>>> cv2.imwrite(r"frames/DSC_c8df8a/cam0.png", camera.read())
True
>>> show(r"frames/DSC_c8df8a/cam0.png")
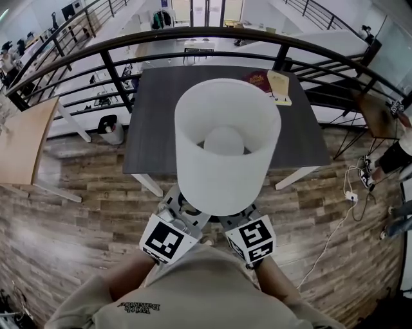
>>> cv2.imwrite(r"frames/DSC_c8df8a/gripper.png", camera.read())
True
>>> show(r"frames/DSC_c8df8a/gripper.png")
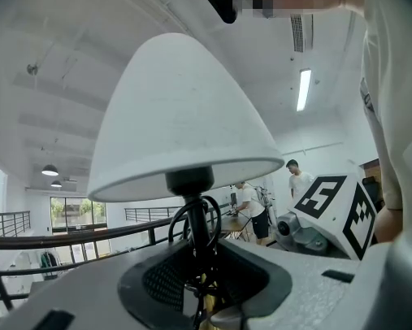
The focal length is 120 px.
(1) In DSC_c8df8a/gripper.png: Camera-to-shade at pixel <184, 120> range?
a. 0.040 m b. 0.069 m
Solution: b. 0.069 m
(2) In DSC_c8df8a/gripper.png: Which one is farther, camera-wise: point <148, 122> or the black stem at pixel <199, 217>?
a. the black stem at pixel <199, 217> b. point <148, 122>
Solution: a. the black stem at pixel <199, 217>
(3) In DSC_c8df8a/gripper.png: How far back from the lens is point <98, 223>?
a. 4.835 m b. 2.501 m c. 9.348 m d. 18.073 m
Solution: a. 4.835 m
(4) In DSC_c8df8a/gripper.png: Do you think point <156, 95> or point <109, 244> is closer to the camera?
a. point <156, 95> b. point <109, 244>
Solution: a. point <156, 95>
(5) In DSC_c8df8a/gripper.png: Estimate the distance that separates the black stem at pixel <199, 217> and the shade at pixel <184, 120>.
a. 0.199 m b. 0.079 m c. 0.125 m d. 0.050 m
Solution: b. 0.079 m
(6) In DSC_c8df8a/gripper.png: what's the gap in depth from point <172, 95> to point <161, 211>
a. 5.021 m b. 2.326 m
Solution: a. 5.021 m
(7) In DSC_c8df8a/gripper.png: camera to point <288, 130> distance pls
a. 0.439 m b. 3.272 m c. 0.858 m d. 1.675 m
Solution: b. 3.272 m
